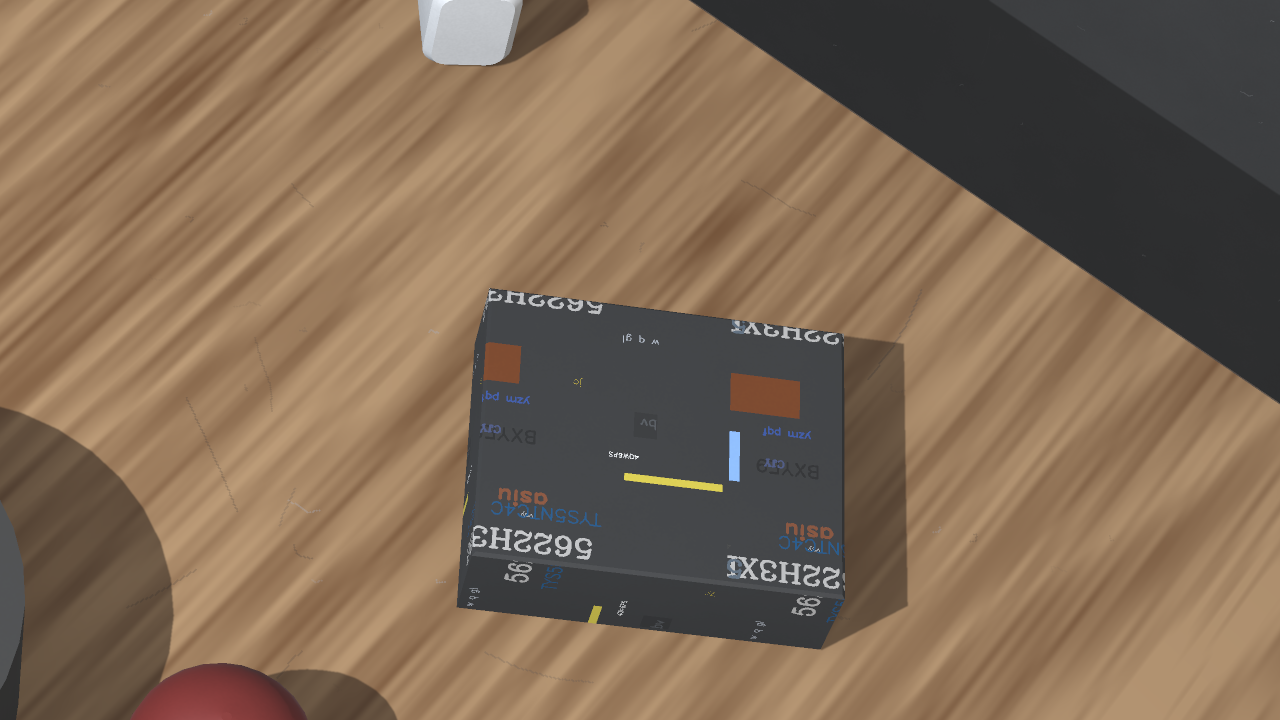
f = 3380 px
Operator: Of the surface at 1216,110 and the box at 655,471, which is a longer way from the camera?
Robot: The surface at 1216,110
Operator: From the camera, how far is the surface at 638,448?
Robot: Approx. 0.801 m
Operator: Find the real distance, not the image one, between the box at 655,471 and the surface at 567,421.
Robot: Approx. 0.024 m
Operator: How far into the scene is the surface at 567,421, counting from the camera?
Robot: Approx. 0.801 m
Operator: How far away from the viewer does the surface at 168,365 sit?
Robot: Approx. 0.821 m
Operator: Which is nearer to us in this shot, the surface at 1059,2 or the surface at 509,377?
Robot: The surface at 509,377
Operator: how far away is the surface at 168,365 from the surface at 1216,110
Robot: Approx. 0.594 m
